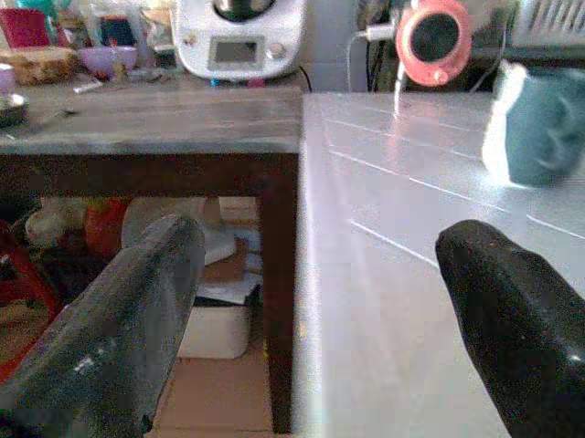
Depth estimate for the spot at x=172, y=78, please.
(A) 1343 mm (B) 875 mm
(B) 875 mm
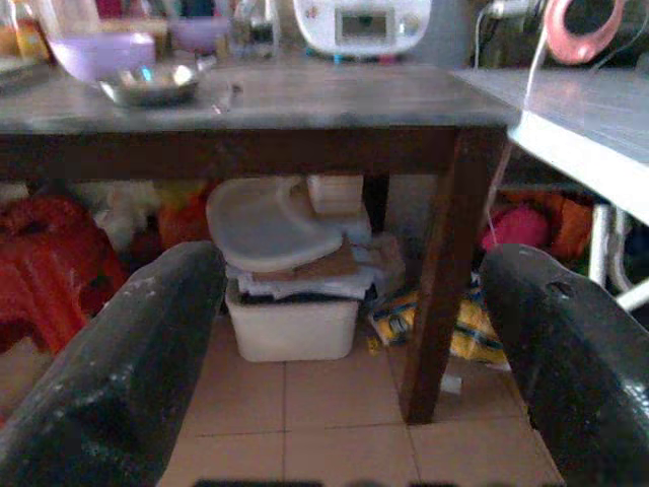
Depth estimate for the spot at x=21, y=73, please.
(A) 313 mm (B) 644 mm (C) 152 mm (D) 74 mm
(B) 644 mm
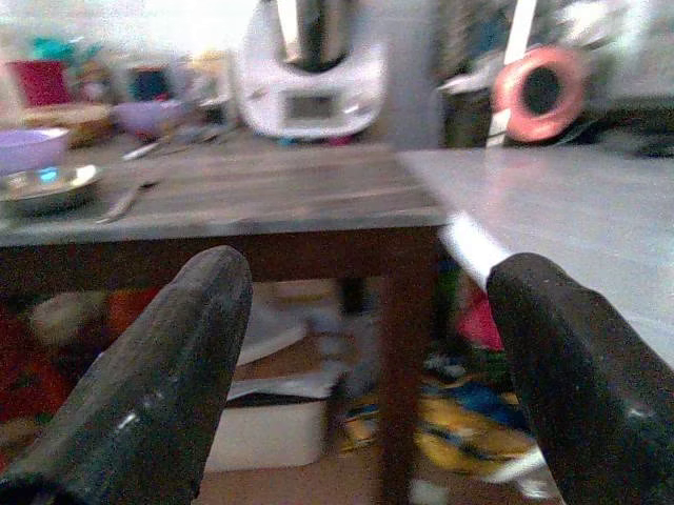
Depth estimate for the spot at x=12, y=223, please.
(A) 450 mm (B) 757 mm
(A) 450 mm
